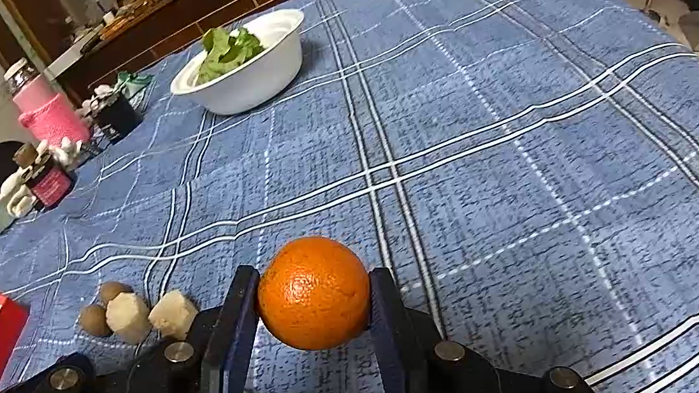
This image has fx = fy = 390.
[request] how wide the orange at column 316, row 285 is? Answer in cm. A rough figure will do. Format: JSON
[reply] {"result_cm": 3}
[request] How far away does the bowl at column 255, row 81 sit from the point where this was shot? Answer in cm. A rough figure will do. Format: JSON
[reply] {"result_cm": 34}
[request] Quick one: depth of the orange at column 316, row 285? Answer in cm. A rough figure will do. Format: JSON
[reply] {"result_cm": 10}
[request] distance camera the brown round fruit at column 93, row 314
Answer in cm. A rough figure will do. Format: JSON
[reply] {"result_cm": 22}
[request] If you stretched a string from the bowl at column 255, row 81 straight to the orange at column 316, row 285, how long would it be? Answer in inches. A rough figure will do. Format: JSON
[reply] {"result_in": 10}
